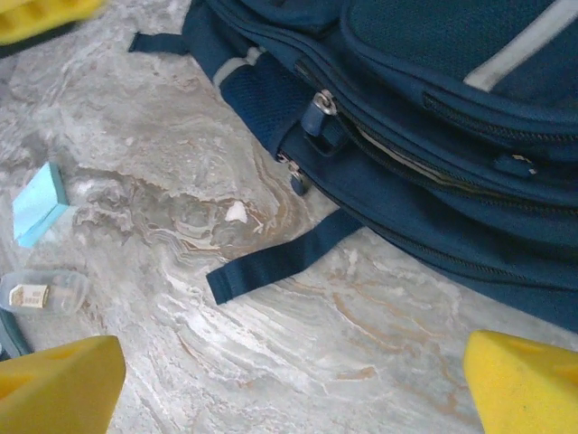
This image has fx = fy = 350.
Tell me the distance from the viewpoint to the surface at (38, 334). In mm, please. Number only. 366
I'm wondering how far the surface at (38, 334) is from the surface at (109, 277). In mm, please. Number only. 116
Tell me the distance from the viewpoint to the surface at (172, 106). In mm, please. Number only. 362
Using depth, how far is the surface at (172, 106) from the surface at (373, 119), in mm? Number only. 265
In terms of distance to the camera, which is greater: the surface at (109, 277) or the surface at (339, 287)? surface at (109, 277)
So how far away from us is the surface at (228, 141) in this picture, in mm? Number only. 312
